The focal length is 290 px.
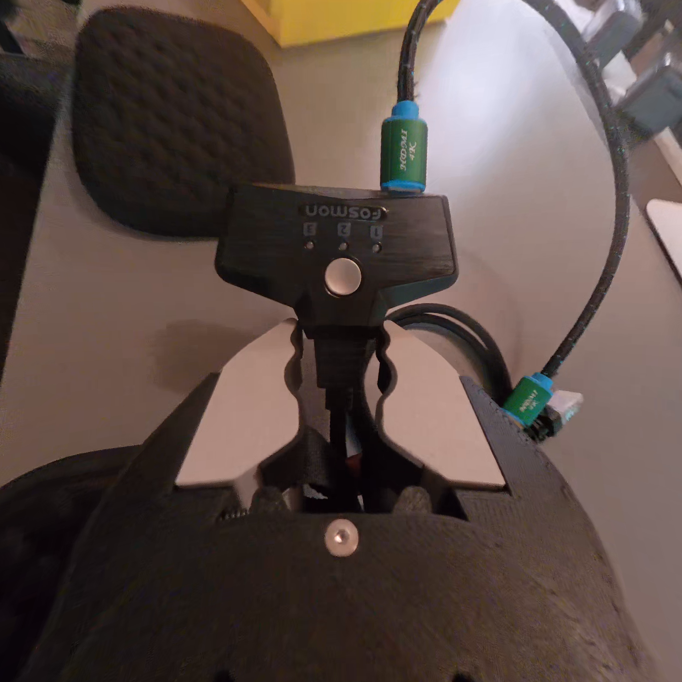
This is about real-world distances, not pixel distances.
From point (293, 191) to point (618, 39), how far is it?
0.637 m

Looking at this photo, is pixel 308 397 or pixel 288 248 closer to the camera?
pixel 288 248

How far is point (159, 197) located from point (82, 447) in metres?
0.134

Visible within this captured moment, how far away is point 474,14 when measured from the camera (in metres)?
0.395

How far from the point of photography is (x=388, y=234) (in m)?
0.112

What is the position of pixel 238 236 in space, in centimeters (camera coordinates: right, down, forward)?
(-3.9, -4.0, 11.0)

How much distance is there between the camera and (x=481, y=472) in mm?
65

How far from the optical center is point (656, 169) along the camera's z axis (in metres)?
0.396

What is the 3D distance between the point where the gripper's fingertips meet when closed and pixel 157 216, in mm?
123

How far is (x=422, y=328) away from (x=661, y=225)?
0.374 metres

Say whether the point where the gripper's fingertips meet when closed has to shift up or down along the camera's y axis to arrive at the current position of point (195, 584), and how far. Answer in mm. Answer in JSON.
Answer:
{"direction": "down", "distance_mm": 46}

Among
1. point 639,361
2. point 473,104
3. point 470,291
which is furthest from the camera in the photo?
point 473,104

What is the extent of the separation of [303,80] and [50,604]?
14.39 inches

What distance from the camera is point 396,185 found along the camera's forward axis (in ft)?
0.388

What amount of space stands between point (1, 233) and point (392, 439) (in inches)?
9.95

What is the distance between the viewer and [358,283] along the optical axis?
0.112 metres

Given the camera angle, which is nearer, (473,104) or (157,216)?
(157,216)

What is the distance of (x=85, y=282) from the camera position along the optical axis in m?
0.154

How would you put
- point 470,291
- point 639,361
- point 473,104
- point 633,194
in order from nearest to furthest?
point 470,291 < point 639,361 < point 473,104 < point 633,194

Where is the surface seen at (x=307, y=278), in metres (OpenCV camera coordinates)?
(-0.013, -0.024, 0.111)

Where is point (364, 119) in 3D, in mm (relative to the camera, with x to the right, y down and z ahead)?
(21, -202, 260)

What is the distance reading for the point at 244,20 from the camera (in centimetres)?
25.6

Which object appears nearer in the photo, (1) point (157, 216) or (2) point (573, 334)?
(1) point (157, 216)

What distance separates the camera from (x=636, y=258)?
0.310 metres

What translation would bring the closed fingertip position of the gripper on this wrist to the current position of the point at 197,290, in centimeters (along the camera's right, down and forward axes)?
(-8.5, -2.2, 2.5)

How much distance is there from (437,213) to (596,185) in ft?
1.206

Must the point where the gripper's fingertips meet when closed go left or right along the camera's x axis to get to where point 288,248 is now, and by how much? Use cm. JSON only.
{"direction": "left", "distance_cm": 2.0}
